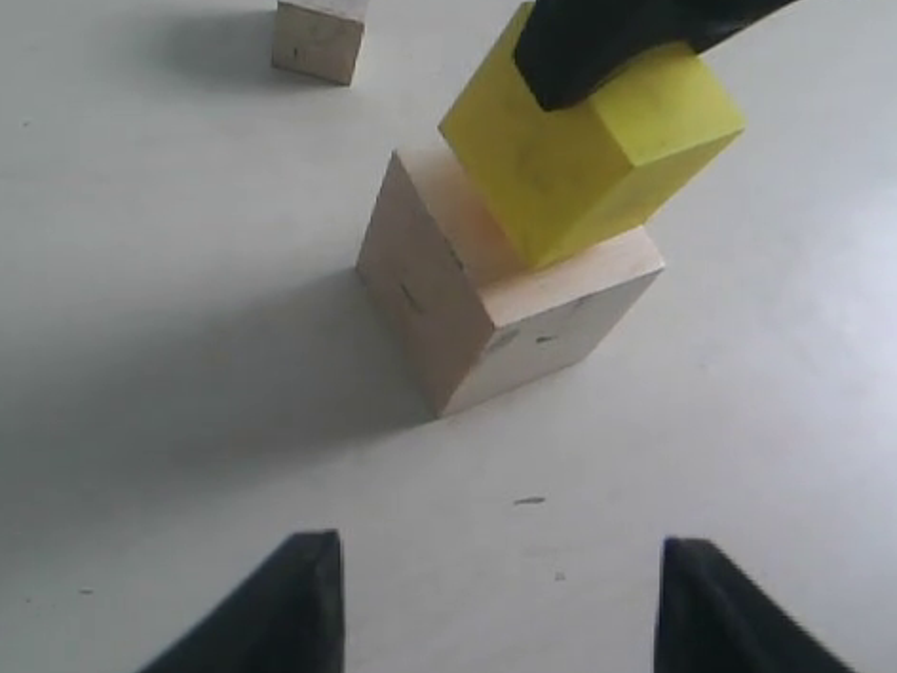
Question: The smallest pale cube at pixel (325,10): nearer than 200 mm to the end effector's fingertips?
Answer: No

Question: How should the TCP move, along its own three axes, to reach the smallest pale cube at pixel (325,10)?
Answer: 79 mm to the left, then 69 mm up, then 340 mm forward

